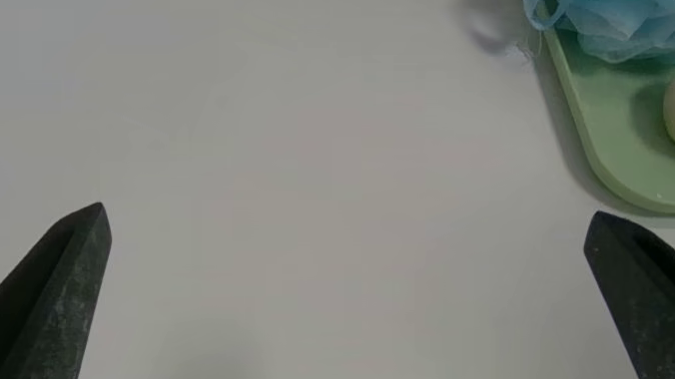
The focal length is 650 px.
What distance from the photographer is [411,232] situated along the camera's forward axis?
0.298m

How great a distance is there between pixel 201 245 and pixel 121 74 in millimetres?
115

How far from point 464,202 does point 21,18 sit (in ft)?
0.845

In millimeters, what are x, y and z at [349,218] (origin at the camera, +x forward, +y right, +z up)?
(298, 5, -14)

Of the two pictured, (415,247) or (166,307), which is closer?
(166,307)

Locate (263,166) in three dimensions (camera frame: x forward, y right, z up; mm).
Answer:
(309, -36, 11)

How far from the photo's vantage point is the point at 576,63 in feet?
1.257

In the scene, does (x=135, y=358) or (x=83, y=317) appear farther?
(x=135, y=358)

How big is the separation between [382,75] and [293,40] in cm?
5.4

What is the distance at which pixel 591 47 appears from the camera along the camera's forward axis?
0.368 meters

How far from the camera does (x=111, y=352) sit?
0.244m

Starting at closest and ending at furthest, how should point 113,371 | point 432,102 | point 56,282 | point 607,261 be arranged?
1. point 56,282
2. point 607,261
3. point 113,371
4. point 432,102

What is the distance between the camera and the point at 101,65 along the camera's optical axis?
0.336m

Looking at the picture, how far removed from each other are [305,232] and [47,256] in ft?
0.633

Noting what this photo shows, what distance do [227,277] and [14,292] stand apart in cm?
18.1

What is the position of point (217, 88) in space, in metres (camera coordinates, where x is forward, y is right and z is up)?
(0.337, -0.063, 0.052)

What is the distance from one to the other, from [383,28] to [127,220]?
0.620 ft

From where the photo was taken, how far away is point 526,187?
1.063 feet

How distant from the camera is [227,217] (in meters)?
0.289

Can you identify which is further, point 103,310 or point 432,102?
point 432,102

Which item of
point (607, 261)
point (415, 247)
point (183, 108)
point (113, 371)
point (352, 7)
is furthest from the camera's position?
point (352, 7)

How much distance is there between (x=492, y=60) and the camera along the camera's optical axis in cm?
37.8

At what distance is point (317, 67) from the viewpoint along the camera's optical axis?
13.99 inches
